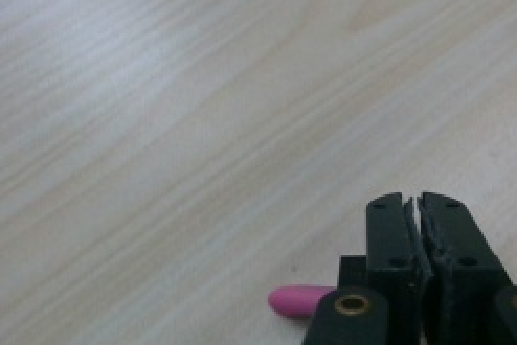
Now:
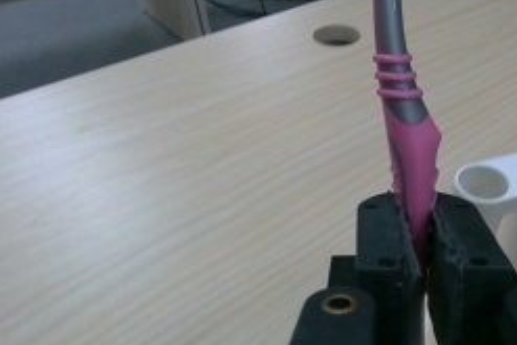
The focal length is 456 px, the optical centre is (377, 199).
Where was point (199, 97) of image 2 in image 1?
out of view
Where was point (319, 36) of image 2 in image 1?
out of view
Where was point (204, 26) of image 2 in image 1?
out of view
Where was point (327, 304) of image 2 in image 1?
on the gripper
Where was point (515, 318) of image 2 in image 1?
on the gripper
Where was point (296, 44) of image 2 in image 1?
out of view
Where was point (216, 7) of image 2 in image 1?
out of view
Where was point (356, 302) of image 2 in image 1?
on the gripper
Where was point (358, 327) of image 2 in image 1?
on the gripper
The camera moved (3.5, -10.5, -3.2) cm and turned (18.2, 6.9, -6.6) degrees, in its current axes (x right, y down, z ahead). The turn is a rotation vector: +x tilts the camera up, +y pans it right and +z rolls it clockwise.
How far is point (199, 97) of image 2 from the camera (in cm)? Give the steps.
In image 1: out of view, so can't triangulate
Depth by eye ≈ 38.5 cm
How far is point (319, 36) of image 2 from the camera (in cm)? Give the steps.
In image 1: out of view, so can't triangulate
Depth by eye ≈ 48.6 cm
